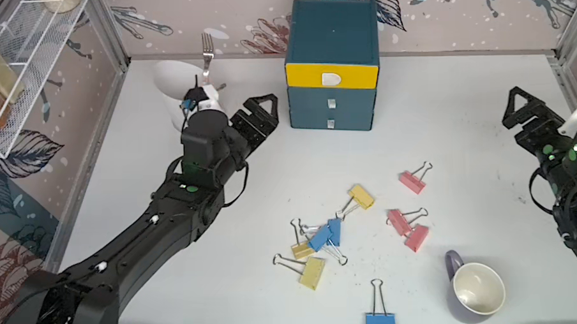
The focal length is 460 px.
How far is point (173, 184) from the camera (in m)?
0.657
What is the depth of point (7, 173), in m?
0.848
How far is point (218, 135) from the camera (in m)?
0.651
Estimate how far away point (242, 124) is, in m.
0.755
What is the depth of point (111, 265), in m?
0.480
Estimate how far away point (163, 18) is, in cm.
119.6
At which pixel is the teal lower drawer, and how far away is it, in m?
(313, 107), 0.985 m
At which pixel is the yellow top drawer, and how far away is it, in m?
(295, 75), 0.932 m
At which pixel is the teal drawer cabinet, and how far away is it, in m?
(332, 69), 0.940 m
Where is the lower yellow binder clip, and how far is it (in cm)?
(312, 271), 85.9 cm
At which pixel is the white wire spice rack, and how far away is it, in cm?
(33, 33), 83.9 cm
